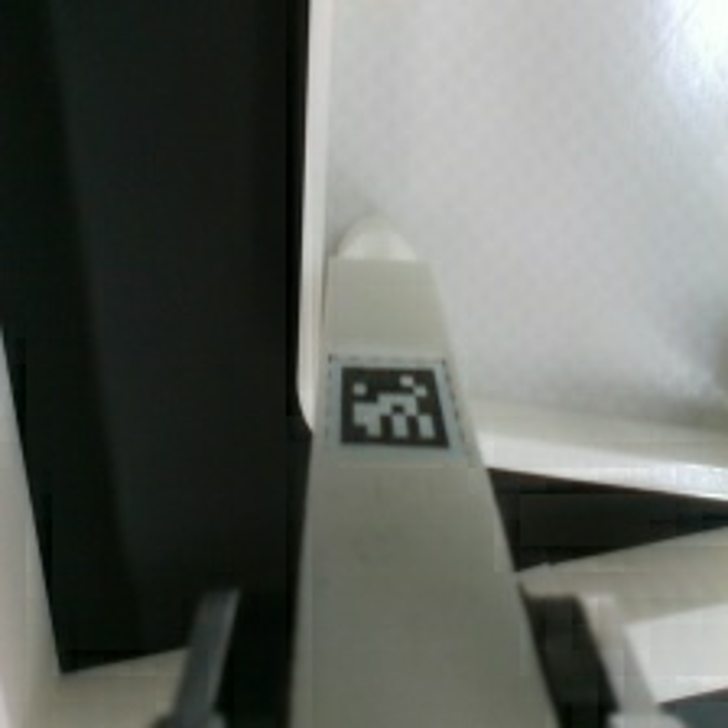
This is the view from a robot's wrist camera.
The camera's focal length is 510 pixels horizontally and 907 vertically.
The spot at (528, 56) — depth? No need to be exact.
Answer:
0.18 m
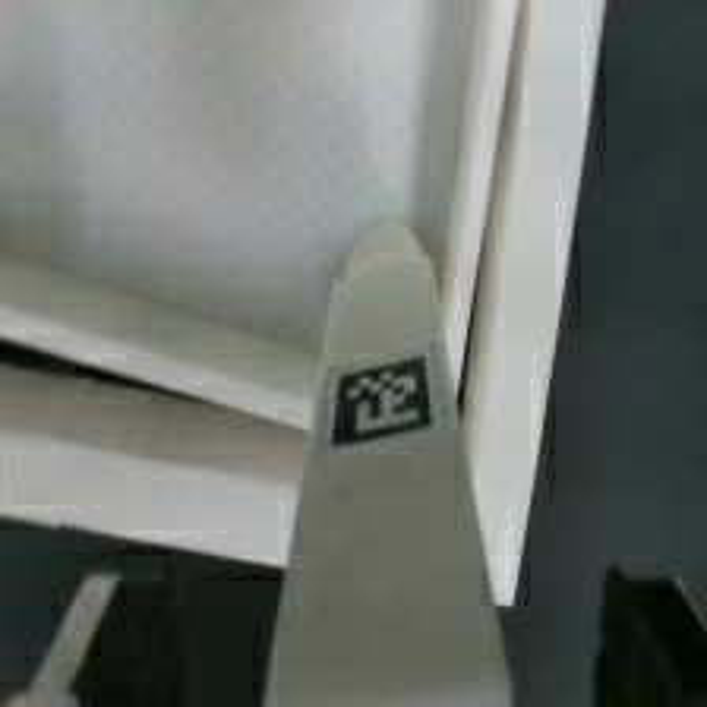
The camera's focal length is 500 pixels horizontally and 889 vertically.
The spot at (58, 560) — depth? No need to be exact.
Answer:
0.23 m
